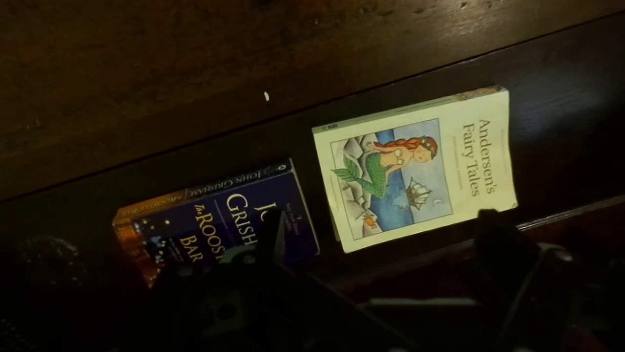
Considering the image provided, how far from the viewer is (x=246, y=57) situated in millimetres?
338

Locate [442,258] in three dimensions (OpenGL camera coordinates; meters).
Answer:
(0.167, -0.104, -0.462)

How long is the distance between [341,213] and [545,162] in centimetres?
25.3

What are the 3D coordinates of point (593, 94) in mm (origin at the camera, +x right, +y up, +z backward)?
(302, 90, -387)

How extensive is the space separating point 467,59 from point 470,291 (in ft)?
0.910

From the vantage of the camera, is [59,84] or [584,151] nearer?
[59,84]

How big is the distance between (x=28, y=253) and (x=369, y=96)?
411mm

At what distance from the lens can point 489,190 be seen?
393 mm

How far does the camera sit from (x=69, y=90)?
33.4 cm

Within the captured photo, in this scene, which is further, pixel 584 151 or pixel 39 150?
pixel 584 151

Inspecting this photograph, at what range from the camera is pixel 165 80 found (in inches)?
13.35

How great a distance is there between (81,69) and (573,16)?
472mm

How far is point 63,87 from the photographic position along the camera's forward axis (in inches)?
13.12

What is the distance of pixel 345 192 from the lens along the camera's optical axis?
357mm

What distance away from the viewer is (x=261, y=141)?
0.371 m

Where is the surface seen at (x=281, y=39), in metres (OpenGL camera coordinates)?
(-0.030, 0.129, -0.334)

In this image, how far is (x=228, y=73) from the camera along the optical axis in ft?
1.121

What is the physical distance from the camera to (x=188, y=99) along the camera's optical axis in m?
0.348

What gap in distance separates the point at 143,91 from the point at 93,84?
0.146 feet

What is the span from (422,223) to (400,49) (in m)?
0.179
